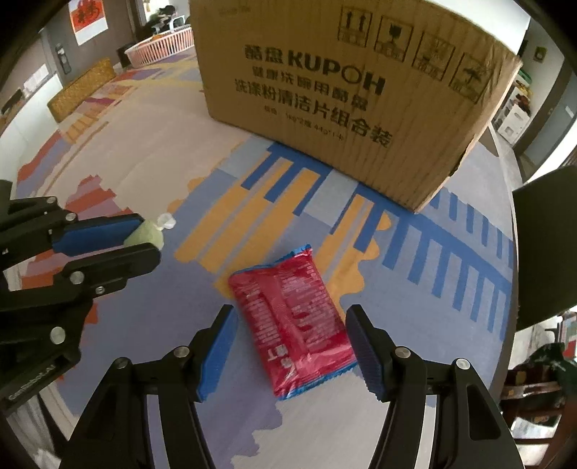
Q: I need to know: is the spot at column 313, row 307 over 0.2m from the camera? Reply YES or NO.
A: NO
